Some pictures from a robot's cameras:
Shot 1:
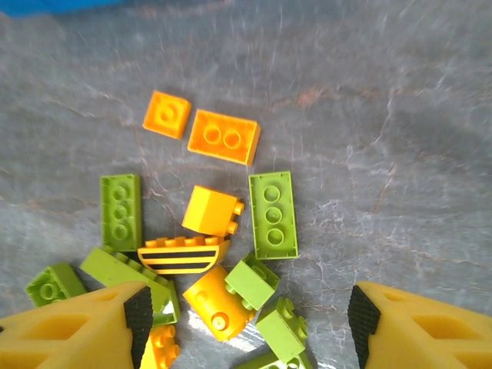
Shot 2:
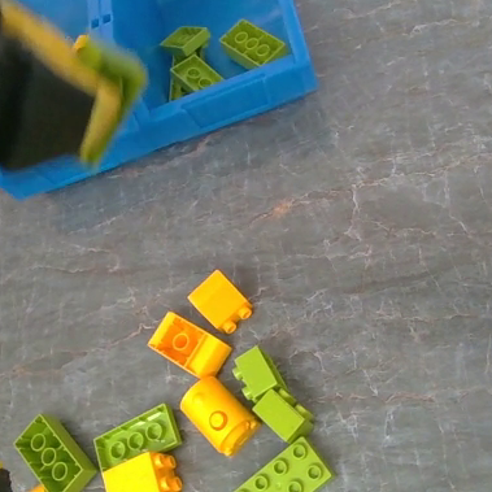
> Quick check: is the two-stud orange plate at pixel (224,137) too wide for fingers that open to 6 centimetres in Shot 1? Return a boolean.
false
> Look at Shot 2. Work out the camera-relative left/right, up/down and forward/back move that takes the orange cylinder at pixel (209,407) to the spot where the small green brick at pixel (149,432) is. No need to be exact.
left by 5 centimetres, then down by 3 centimetres, then forward by 3 centimetres
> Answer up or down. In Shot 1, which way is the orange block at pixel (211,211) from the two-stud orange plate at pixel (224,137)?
down
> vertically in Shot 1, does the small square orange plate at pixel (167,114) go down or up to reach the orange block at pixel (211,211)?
down
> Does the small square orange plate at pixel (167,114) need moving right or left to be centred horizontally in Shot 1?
right
